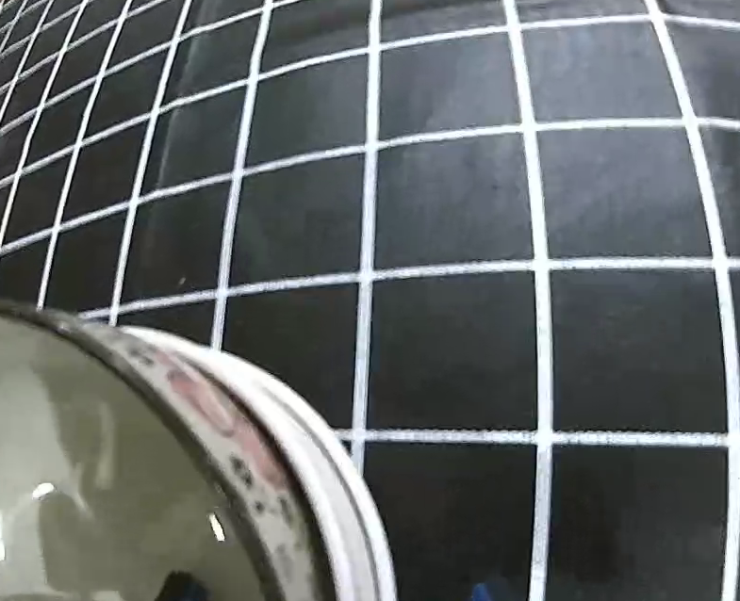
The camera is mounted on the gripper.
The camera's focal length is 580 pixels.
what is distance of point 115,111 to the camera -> Its depth is about 10.0 inches.
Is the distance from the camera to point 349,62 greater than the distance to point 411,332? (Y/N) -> Y
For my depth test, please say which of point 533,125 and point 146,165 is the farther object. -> The more distant is point 146,165.
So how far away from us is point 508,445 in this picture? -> About 5.6 inches from the camera.
